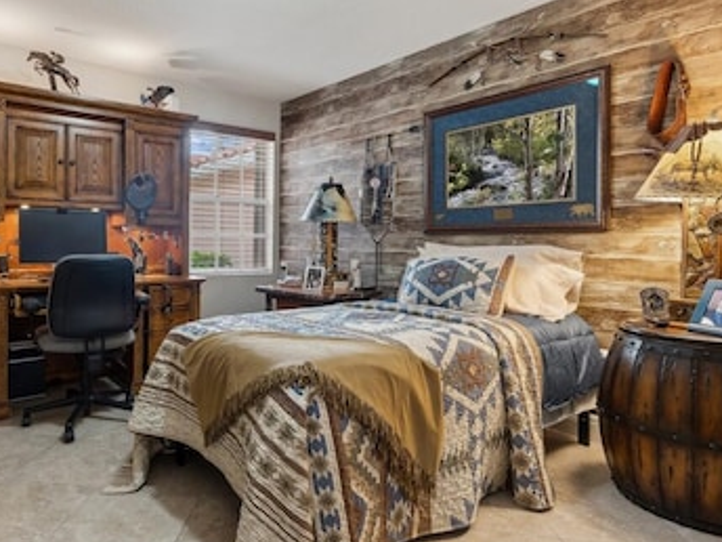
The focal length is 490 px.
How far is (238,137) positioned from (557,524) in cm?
381

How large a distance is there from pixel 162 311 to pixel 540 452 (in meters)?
2.47

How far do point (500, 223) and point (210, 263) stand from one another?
101 inches

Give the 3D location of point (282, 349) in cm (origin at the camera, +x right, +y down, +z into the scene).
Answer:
(-30, 28, 176)

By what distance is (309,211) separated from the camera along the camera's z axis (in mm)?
3801

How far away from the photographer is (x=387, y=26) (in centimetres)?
329

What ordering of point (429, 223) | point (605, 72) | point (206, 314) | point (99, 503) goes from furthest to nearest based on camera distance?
point (206, 314)
point (429, 223)
point (605, 72)
point (99, 503)

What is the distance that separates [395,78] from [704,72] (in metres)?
1.90

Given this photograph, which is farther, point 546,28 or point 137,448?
point 546,28

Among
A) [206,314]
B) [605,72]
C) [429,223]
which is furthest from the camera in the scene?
[206,314]

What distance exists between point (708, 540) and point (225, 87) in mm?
4195

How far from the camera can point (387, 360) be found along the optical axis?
5.93 ft

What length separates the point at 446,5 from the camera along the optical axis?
10.1 feet

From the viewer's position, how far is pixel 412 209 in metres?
3.90

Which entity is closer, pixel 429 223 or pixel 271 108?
pixel 429 223

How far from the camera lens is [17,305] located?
277 centimetres

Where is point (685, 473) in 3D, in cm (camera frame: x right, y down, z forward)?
(114, 74, 219)

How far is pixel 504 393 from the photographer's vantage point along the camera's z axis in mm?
2280

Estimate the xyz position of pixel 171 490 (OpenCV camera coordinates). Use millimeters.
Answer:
(-849, 957, 2080)

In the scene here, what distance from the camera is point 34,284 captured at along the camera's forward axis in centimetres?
268

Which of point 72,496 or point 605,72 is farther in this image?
point 605,72

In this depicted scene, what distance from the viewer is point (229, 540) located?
1795 mm

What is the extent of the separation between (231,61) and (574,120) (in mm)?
2417
